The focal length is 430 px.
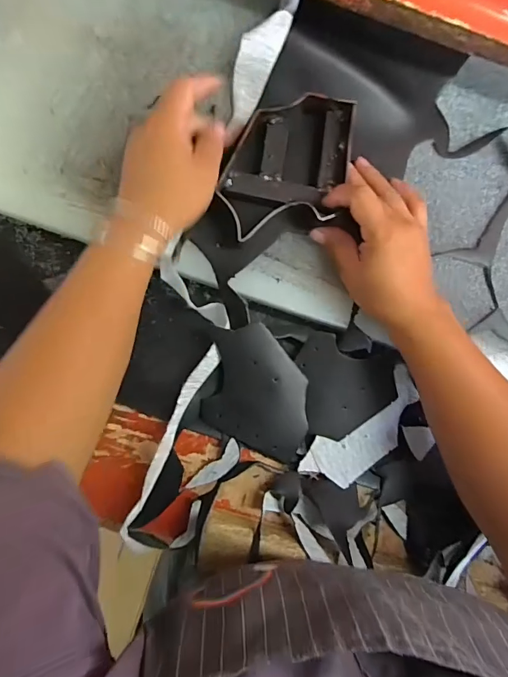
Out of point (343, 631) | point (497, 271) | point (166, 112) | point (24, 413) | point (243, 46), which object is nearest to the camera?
point (343, 631)

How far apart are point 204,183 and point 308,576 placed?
0.29 metres

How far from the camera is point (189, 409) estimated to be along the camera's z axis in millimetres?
401

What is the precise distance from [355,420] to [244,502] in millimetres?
133

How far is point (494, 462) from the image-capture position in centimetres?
33.4

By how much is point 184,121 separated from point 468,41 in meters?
0.25

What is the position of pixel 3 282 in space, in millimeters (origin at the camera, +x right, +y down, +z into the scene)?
(-232, -52, 394)

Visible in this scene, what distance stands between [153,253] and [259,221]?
9.7cm

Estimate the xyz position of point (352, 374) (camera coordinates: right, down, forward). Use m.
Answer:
(0.097, 0.035, 0.418)

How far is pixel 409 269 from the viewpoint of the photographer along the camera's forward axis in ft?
1.13

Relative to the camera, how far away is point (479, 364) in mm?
346

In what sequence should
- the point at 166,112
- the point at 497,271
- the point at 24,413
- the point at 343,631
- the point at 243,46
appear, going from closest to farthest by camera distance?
1. the point at 343,631
2. the point at 24,413
3. the point at 166,112
4. the point at 243,46
5. the point at 497,271

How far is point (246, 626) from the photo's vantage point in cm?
22.6

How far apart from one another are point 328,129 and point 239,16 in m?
0.14

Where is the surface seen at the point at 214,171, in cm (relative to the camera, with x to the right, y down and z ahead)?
(-3.2, -13.4, 34.1)

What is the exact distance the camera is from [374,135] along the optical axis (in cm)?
41.3

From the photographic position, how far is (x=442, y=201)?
40.8 centimetres

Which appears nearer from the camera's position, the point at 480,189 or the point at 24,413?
the point at 24,413

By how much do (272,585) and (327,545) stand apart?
141 mm

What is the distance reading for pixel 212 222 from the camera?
385 mm

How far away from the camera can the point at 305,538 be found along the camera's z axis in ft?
1.25

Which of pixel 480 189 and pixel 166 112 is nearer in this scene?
pixel 166 112

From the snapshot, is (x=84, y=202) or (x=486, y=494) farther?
(x=84, y=202)
